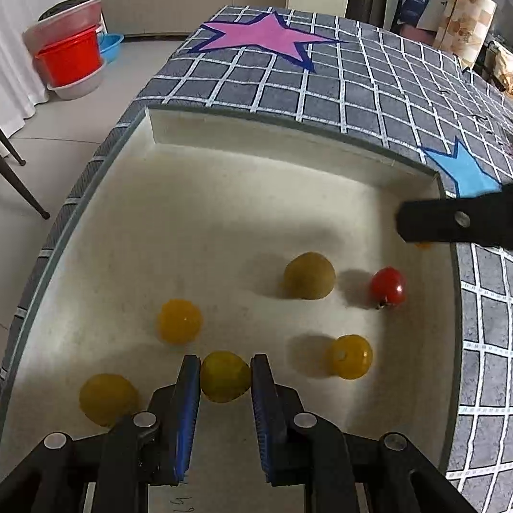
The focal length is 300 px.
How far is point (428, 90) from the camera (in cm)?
25.4
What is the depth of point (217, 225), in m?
0.17
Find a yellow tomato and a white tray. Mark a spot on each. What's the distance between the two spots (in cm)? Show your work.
Yellow tomato: pixel (225, 377), depth ≈ 11.3 cm
White tray: pixel (174, 128), depth ≈ 18.4 cm
Offset across the image ≈ 15.2 cm
Depth offset = 18.4 - 11.3 = 7.1 cm
Straight-line distance = √(offset across the image² + depth offset²) = √(15.2² + 7.1²) = 16.8 cm
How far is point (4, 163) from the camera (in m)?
0.58
